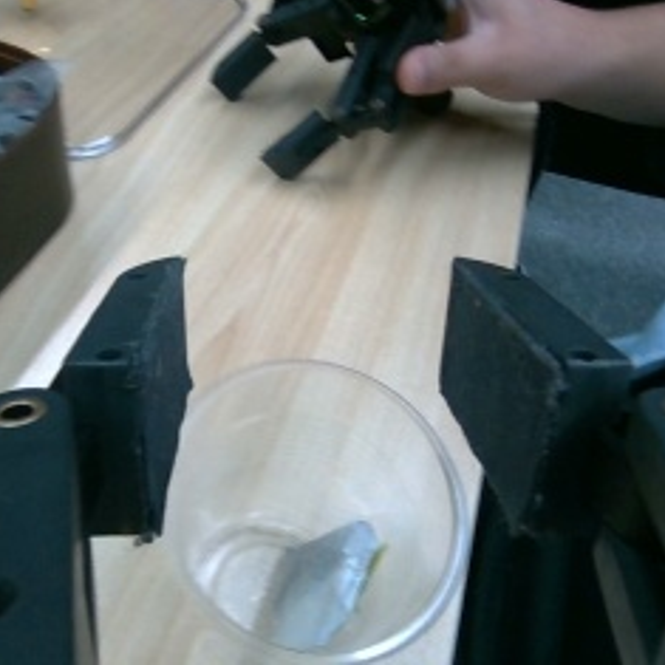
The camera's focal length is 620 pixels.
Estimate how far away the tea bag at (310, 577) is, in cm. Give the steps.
Real span ~ 2.8 cm
Endpoints: (282, 563), (355, 600)
Span in the image = sqrt((355 - 282)**2 + (600 - 563)**2) = 82 px
Distance = focal length * real span / span in the image = 620 * 2.8 / 82 = 21.2 cm
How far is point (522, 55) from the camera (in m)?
0.32
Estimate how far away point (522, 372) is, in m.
0.09
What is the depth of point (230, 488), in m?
0.23
